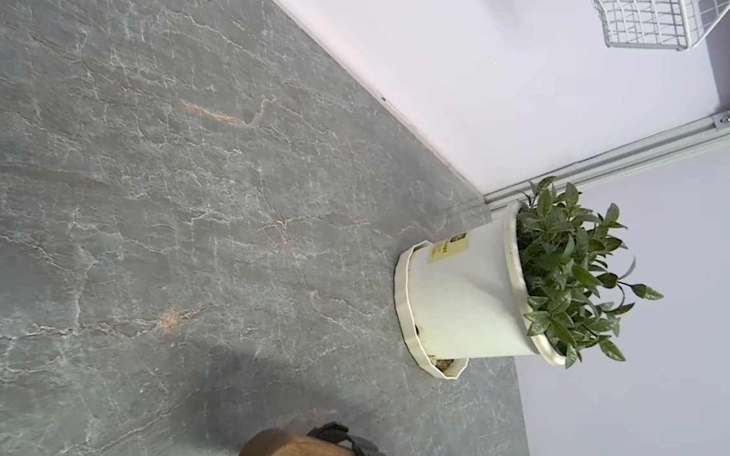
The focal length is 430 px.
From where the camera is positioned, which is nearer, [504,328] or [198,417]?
[198,417]

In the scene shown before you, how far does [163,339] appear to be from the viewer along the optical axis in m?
0.267

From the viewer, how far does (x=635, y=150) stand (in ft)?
2.894

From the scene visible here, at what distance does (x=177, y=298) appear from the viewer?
0.930ft

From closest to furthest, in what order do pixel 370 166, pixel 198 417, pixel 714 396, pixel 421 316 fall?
pixel 198 417 < pixel 421 316 < pixel 370 166 < pixel 714 396

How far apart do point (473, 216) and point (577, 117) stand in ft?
0.707

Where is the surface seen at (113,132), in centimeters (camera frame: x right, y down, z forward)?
(-17.6, -6.3, 27.6)

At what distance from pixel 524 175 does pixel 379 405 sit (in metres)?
0.640

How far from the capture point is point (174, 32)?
35.0 cm

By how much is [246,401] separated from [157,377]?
0.254 feet

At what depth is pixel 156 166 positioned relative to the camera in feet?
0.980

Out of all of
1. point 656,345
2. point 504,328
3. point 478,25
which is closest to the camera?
point 504,328

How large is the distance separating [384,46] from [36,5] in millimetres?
449

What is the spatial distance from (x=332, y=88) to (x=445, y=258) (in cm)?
23.6

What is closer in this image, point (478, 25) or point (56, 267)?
point (56, 267)

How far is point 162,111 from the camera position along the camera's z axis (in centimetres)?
31.7

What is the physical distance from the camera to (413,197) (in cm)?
65.8

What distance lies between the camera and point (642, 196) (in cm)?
87.5

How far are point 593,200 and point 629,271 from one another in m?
0.137

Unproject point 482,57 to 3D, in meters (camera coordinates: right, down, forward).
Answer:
(0.155, -0.222, 0.669)

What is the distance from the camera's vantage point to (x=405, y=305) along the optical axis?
20.55 inches

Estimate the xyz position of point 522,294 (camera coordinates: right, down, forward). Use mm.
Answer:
(142, 60, 447)
